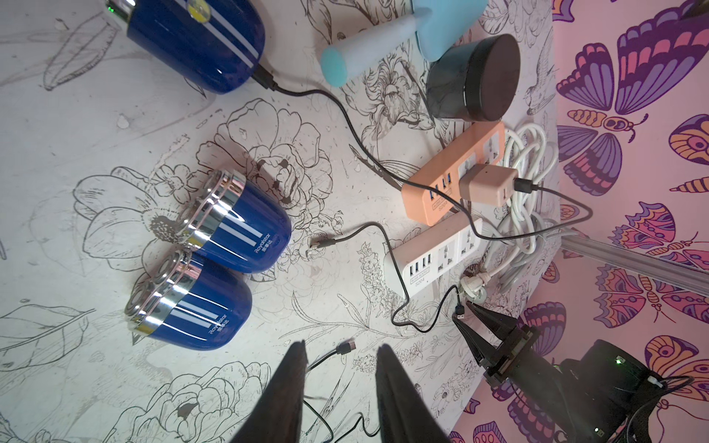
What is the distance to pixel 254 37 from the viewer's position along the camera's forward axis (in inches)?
5.76

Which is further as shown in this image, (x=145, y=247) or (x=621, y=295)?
(x=621, y=295)

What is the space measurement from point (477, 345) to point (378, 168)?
0.328 metres

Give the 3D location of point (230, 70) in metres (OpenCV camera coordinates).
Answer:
(-0.065, -0.080, 0.144)

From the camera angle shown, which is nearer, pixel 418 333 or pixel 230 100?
pixel 230 100

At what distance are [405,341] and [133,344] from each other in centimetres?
33.5

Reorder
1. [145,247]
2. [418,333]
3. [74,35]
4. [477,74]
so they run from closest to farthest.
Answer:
[74,35] < [145,247] < [477,74] < [418,333]

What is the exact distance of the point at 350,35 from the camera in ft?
0.674

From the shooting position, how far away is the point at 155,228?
16.8cm

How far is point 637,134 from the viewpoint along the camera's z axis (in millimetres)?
439

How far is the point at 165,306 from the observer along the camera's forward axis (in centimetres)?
15.3

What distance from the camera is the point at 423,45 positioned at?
0.241 meters

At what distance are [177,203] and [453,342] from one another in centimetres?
50.9

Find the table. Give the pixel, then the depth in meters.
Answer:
(76, 114), 0.135 meters

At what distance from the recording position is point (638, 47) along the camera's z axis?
1.182 feet

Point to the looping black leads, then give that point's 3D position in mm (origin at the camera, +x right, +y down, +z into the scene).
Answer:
(303, 91), at (-30, -90, 191)

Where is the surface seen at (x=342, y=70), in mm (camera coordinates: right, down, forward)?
(0, -96, 175)

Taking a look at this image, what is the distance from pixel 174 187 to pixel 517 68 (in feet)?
1.048

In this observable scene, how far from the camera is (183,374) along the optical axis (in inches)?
8.10
